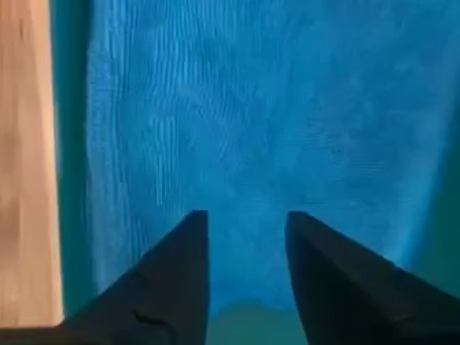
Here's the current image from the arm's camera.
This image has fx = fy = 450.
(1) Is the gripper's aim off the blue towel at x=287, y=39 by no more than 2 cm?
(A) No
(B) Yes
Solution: (A) No
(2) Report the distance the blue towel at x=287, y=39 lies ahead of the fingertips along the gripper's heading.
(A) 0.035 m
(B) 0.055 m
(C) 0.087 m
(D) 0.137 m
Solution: (C) 0.087 m
